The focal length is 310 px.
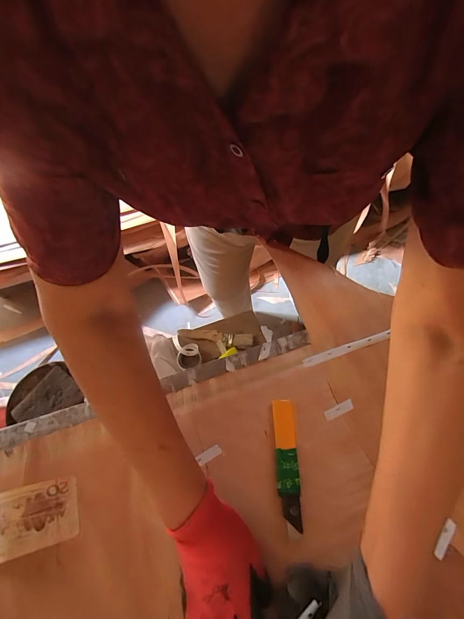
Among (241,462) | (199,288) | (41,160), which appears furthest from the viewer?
(199,288)

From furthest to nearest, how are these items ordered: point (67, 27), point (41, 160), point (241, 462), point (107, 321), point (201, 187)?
point (241, 462)
point (107, 321)
point (201, 187)
point (41, 160)
point (67, 27)

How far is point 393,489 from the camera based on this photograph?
27.5 centimetres

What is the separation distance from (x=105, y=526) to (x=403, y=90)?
1.690ft

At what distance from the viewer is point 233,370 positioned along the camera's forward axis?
470mm

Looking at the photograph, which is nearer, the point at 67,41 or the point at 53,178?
the point at 67,41

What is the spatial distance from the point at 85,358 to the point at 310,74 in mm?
297

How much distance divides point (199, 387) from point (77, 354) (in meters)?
0.197

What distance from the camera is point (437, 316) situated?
9.99 inches

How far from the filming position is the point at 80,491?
15.71 inches

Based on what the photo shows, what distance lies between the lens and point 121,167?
0.248 metres

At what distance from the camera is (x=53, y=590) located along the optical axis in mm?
355

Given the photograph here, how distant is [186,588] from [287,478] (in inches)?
6.22

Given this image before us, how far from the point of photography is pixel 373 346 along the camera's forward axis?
1.513 feet

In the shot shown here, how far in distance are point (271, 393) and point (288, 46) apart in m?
0.391

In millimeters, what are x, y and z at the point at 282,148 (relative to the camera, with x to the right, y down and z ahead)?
(36, -115, 220)

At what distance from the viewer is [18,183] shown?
229 millimetres

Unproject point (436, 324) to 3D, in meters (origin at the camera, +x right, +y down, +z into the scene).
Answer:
(0.172, 0.012, 0.259)

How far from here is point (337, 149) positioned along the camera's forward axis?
0.757 feet

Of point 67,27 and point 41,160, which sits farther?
point 41,160

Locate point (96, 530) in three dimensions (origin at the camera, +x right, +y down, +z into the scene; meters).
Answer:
(-0.167, 0.273, 0.380)

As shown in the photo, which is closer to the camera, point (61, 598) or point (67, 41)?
point (67, 41)

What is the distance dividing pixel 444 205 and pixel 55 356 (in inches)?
55.80
